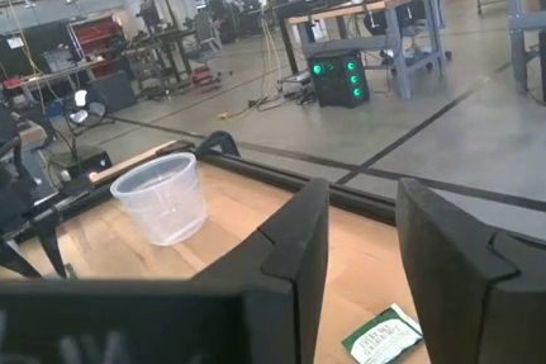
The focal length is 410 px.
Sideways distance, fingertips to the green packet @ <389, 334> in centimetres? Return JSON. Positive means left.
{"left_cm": -3.8}
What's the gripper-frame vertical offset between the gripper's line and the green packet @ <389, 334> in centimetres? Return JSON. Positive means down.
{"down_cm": 18.5}
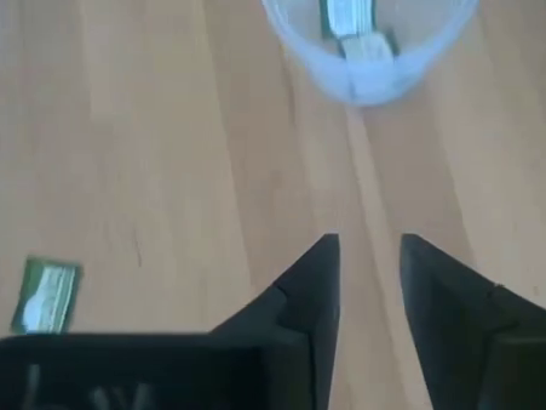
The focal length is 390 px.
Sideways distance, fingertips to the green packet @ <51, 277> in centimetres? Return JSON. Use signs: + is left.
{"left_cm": 19.9}
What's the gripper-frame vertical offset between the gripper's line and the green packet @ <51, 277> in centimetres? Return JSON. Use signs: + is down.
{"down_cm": 9.2}
